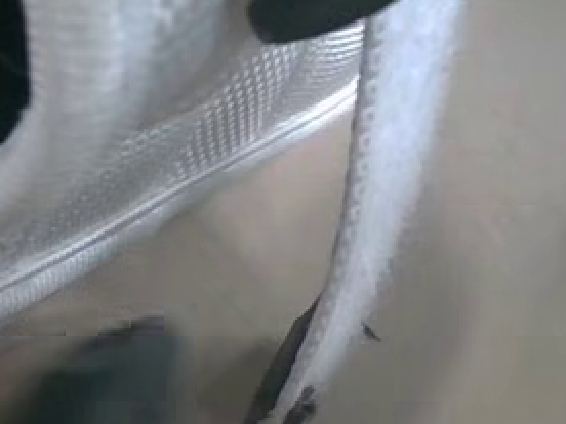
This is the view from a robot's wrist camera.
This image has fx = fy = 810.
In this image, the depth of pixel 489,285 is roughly 0.142m.
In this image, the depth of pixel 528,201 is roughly 0.156m.
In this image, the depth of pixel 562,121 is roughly 0.172m.
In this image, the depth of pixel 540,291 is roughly 0.145m.
